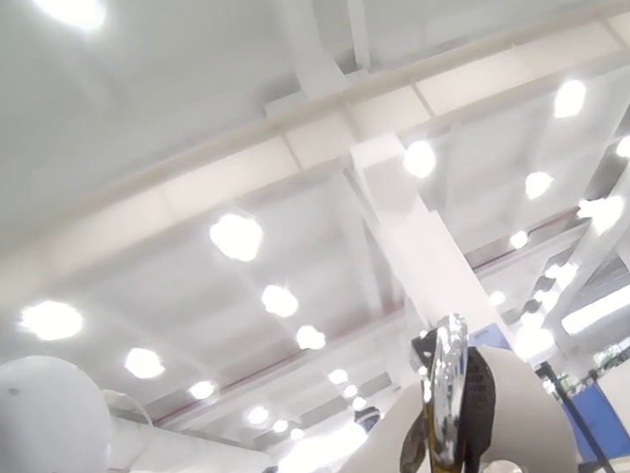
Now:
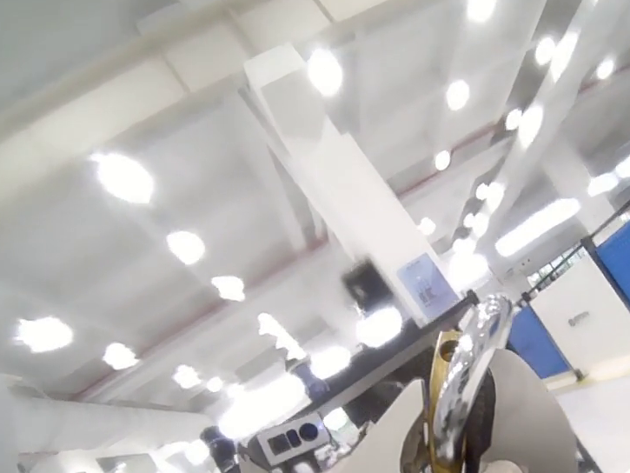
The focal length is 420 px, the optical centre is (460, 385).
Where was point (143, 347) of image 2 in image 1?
[224, 385]
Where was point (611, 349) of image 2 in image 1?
out of view
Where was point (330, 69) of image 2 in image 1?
[425, 155]
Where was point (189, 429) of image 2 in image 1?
[250, 465]
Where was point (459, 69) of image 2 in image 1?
[542, 160]
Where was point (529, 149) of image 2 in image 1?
[605, 234]
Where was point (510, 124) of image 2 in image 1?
[582, 213]
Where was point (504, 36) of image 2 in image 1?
[588, 131]
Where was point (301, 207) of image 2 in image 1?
[383, 273]
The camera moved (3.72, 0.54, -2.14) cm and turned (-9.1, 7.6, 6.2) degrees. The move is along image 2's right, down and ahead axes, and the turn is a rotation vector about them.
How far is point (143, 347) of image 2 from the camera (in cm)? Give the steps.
Same point in image 1: (224, 385)
Lens distortion: too large to triangulate
Estimated depth ~ 618.0 cm
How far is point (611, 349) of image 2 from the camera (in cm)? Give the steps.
Same point in image 1: out of view, so can't triangulate
Estimated depth ~ 361.0 cm
